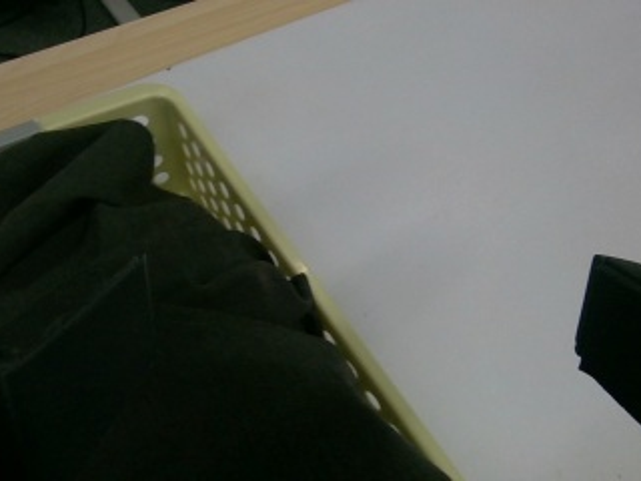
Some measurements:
Input: Distance of the basket at (233, 205) from the lens? Reply in plain English.
Output: 0.217 m or so.
Input: Would you say the cloth at (101, 351) or the spot at pixel (511, 459) is farther from the camera? Reply in plain English.
Output: I think the spot at pixel (511, 459).
Input: Compute the norm of the vector from the spot at pixel (193, 67) to the cloth at (101, 351). Reply in plain English.
Output: roughly 0.333 m
Input: Could you check if the spot at pixel (107, 179) is closer to the camera than 0.4 m?
Output: yes
